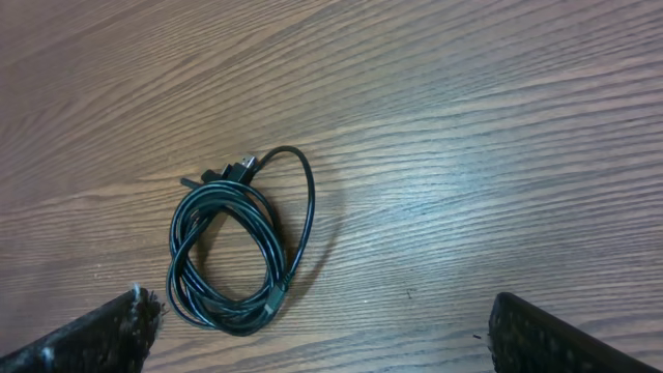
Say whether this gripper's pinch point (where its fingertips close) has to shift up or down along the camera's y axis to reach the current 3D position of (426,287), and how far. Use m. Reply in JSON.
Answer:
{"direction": "down", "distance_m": 0.041}

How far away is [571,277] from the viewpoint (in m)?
0.219

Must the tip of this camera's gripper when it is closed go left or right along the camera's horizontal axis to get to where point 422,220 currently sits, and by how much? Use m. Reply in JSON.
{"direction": "right", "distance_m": 0.071}

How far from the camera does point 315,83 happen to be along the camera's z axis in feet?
0.995

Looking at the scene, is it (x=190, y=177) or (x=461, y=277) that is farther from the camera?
(x=190, y=177)

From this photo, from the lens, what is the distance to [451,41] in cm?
26.9

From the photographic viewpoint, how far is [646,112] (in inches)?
8.61

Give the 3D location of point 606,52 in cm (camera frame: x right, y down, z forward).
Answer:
(19.4, -9.2, 23.2)

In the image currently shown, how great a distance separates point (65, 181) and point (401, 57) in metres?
0.402

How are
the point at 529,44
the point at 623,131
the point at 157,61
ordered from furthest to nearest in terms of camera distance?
the point at 157,61
the point at 529,44
the point at 623,131

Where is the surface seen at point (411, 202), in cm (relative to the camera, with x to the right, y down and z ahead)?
(6.4, 1.4, 25.9)

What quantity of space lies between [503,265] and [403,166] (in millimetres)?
101

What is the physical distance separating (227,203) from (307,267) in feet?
0.276

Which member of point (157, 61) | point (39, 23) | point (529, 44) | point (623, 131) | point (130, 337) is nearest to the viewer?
point (130, 337)

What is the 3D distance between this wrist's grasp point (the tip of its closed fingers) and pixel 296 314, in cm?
19.7

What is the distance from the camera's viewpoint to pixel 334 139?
0.289m

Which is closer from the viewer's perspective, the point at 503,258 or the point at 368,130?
the point at 503,258

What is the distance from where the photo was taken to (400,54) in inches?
11.06

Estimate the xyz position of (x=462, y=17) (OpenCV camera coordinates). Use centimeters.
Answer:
(10.8, -13.5, 26.9)

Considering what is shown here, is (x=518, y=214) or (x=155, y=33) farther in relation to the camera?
(x=155, y=33)

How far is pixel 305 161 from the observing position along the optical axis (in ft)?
0.924

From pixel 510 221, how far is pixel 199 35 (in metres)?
0.348

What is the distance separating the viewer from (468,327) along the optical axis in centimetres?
23.4

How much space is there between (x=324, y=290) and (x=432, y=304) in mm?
84

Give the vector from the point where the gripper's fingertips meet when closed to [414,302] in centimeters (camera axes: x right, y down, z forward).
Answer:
(6.4, 5.2, 15.3)

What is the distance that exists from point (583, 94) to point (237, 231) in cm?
29.1

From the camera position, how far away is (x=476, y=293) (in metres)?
0.236
